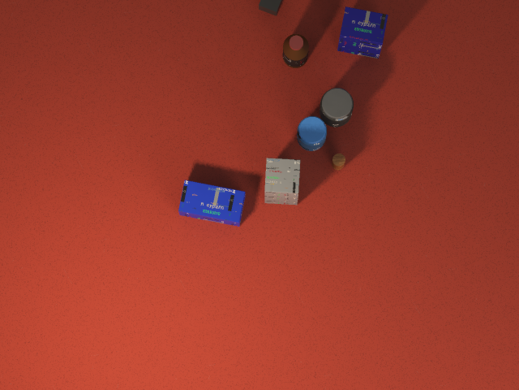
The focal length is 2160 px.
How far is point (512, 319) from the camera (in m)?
4.672
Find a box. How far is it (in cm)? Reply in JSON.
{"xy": [281, 181], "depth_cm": 451.4}
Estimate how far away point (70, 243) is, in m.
4.696
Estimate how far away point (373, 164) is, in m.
4.717
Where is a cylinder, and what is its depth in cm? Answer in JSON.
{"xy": [338, 162], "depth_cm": 465.7}
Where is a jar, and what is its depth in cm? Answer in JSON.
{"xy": [311, 133], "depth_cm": 462.2}
